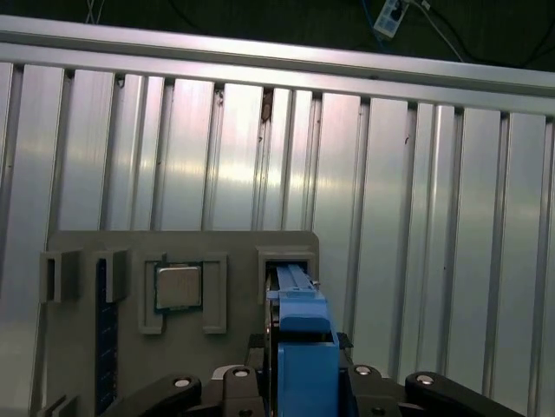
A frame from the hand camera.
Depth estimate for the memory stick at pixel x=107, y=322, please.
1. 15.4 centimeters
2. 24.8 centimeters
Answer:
2. 24.8 centimeters
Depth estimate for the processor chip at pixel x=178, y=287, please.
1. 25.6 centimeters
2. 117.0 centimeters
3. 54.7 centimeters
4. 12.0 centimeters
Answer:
1. 25.6 centimeters
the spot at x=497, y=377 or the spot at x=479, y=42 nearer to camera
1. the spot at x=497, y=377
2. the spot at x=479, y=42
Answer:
1. the spot at x=497, y=377
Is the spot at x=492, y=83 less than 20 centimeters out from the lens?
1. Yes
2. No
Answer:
2. No
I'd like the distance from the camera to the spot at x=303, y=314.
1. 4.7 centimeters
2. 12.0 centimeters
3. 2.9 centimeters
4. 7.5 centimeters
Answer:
2. 12.0 centimeters
